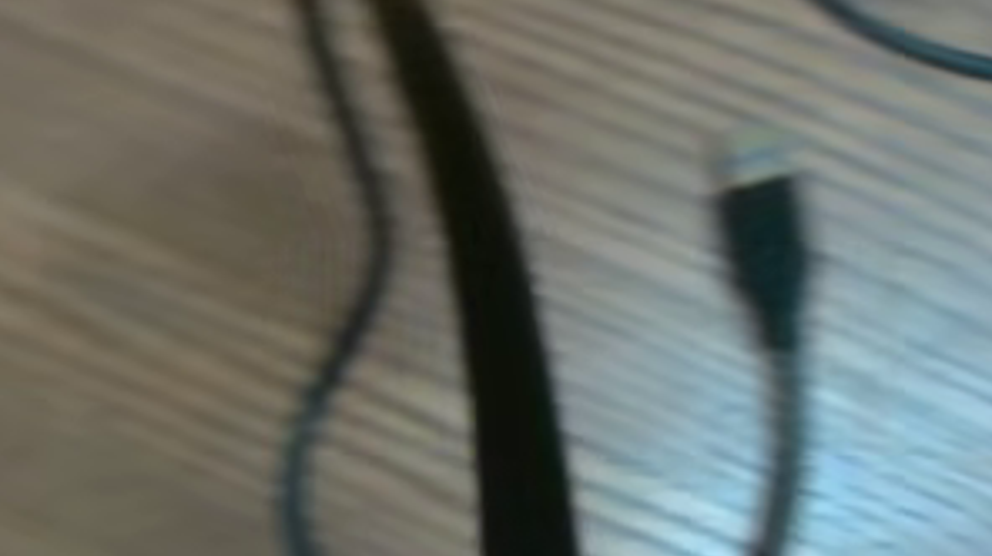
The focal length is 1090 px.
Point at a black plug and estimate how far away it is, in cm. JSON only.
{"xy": [755, 175], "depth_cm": 24.0}
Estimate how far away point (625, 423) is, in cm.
24.0
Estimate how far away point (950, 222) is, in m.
0.238
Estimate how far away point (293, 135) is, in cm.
24.5
